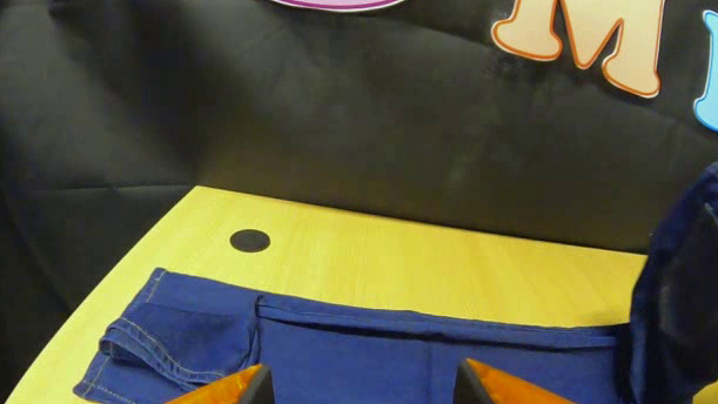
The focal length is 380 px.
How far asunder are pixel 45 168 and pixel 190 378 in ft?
1.733

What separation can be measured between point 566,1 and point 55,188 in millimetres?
877

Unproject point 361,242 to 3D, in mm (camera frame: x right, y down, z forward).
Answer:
(3, 67, 541)

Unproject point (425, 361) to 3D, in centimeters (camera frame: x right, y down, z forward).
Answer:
(6.4, 17.3, 32.7)

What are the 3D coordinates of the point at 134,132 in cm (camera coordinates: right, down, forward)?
(-36.1, -13.1, 52.0)

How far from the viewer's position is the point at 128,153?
53.2 centimetres

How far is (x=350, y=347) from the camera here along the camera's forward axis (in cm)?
33.2

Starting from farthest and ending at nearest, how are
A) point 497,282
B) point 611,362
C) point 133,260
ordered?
point 497,282, point 133,260, point 611,362

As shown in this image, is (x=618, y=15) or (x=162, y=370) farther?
(x=618, y=15)

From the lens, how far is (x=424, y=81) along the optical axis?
0.489 m

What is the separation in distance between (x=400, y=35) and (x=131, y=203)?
0.527 metres

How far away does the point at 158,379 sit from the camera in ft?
0.819

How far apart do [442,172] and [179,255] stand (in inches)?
15.88

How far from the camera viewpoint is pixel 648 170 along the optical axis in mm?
528

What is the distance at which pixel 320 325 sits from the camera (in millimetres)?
350

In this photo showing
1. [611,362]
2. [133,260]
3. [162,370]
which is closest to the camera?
[162,370]

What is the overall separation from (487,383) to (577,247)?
0.640m

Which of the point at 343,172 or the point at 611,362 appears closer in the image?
the point at 611,362

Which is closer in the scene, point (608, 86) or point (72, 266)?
point (608, 86)

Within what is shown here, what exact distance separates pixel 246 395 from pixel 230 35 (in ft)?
1.661

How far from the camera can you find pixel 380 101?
511mm

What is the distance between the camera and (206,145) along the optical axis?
0.557 meters

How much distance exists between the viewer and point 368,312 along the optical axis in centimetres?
37.2
